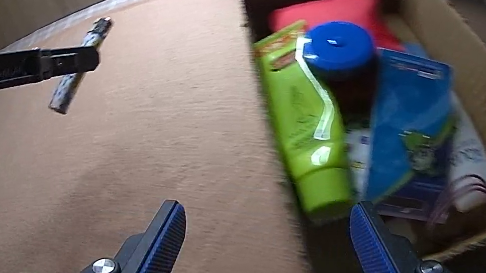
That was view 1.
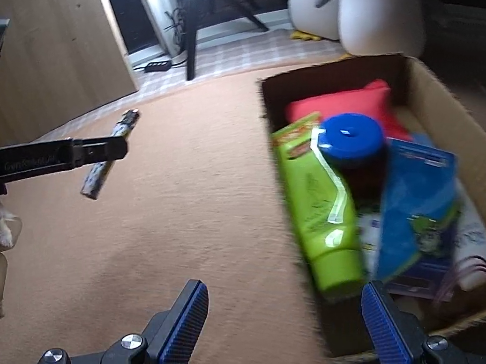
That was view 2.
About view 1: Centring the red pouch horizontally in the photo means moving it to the left.
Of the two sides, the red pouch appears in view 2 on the right.
